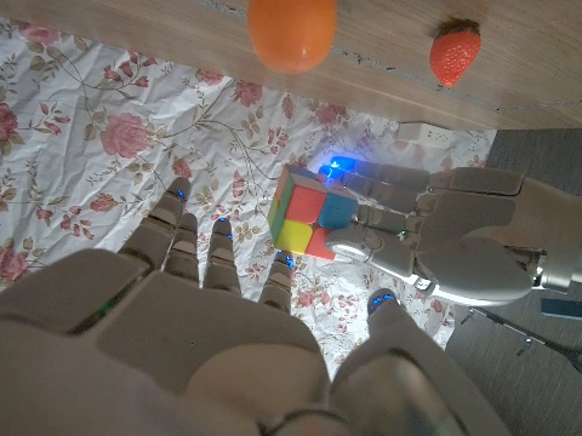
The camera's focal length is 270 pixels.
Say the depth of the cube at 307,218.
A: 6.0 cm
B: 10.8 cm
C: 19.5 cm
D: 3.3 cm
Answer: C: 19.5 cm
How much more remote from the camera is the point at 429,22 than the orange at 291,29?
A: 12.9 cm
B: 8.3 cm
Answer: B: 8.3 cm
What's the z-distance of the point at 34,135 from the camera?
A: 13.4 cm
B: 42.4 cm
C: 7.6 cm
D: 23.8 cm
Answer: B: 42.4 cm
